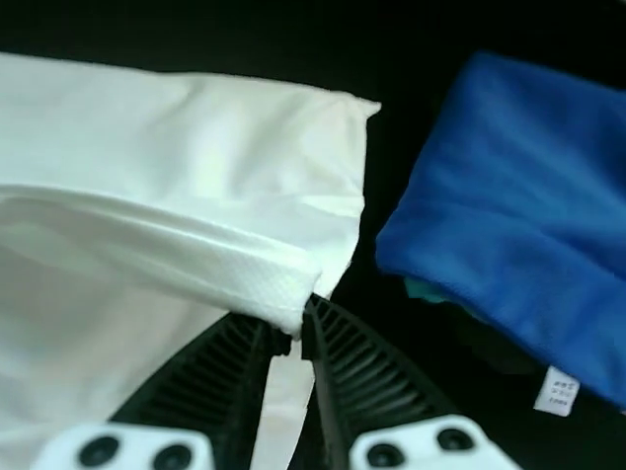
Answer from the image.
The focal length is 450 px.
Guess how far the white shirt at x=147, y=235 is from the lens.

about 12.6 centimeters

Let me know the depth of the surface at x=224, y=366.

about 9.7 centimeters

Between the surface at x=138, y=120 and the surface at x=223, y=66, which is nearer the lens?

the surface at x=138, y=120

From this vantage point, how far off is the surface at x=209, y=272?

about 12.4 centimeters

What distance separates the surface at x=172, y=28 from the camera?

about 24.1 centimeters

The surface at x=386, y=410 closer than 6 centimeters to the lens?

no

